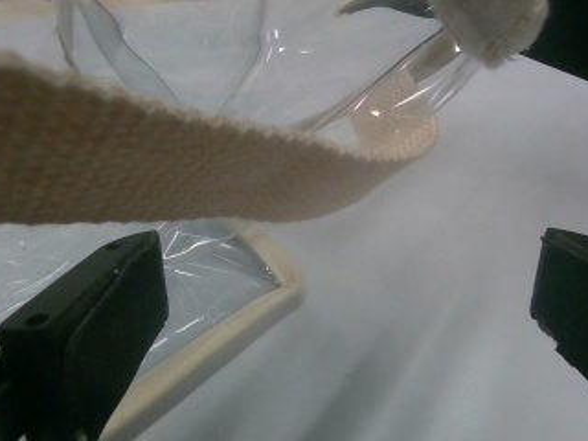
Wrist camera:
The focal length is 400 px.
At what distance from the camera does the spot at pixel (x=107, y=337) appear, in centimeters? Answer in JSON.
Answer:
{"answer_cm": 6.8}
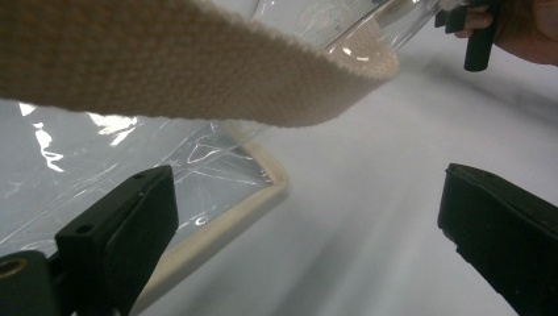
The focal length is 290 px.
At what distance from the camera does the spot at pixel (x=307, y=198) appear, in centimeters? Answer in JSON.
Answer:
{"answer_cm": 17.9}
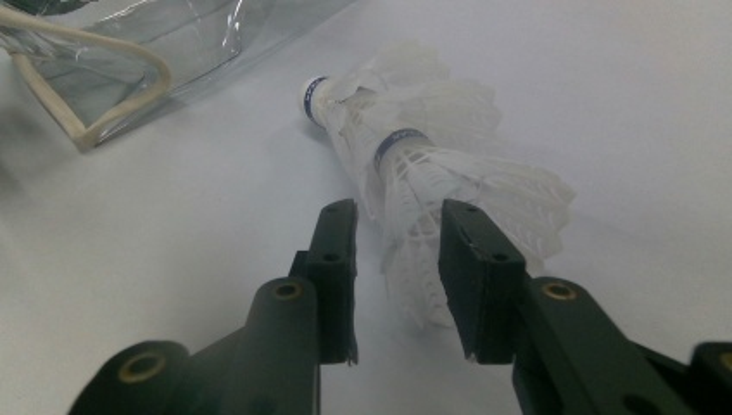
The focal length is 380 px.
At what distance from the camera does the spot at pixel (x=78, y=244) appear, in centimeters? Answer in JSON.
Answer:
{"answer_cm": 18.2}
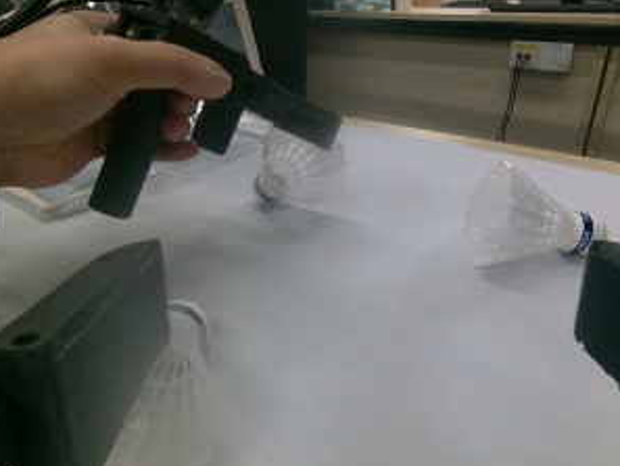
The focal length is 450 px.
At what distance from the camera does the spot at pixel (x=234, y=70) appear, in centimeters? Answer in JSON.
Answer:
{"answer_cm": 22.8}
